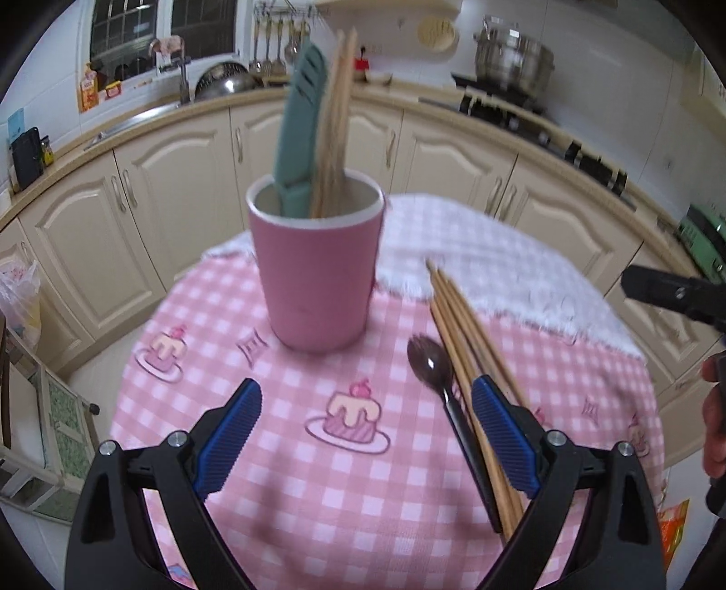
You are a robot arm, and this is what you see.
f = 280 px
### What's the distance to the spot at [586, 374] from the camera position (inches)?
~8.3 inches.

### What's the depth of the spot at [478, 332] in this frame (inches)?
~9.0 inches.

### What's the depth of the spot at [182, 215] in this frame (inches)?
~33.1 inches.

### What's the extra depth of the spot at [440, 159] beyond the spot at [462, 454] (inches)?
~23.8 inches.

### distance camera the spot at [482, 267]
I need it in inches.
~11.4 inches.

